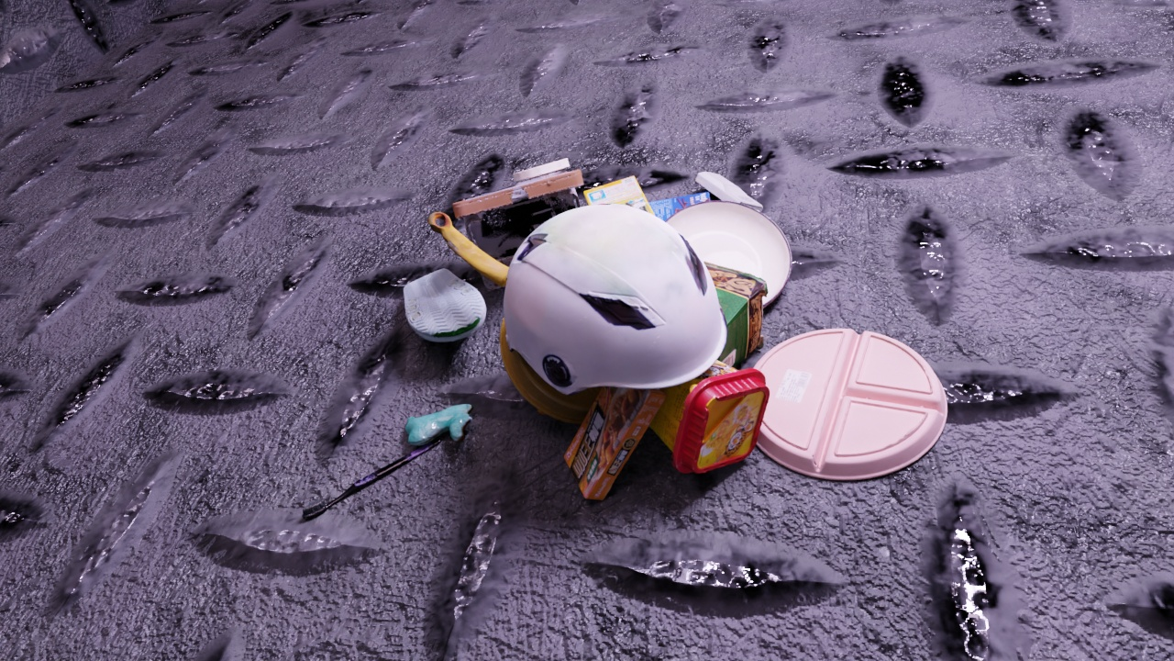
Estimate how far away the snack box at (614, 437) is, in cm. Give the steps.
Edge pixels: (650, 389), (584, 498)
Real size across the view ≈ 14.2 cm
Apparent size = √((650 − 584)² + (498 − 389)²) = 127 px
Focal length ≈ 840 px
Distance from the camera = focal length × real size ÷ apparent size = 840 × 14.2 ÷ 127 = 93.9 cm
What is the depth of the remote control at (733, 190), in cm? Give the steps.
Edge pixels: (699, 172), (760, 211)
Real size across the view ≈ 11.3 cm
Apparent size = √((760 − 699)² + (211 − 172)²) = 72 px
Distance from the camera = focal length × real size ÷ apparent size = 840 × 11.3 ÷ 72 = 131.8 cm
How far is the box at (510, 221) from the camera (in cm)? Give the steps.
Edge pixels: (453, 225), (583, 182)
Real size across the view ≈ 20.0 cm
Apparent size = √((583 − 453)² + (225 − 182)²) = 137 px
Distance from the camera = focal length × real size ÷ apparent size = 840 × 20.0 ÷ 137 = 122.6 cm
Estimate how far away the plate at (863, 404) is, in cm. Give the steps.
Edge pixels: (762, 418), (947, 418)
Real size across the view ≈ 21.4 cm
Apparent size = 947 − 762 = 185 px
Distance from the camera = focal length × real size ÷ apparent size = 840 × 21.4 ÷ 185 = 97.2 cm
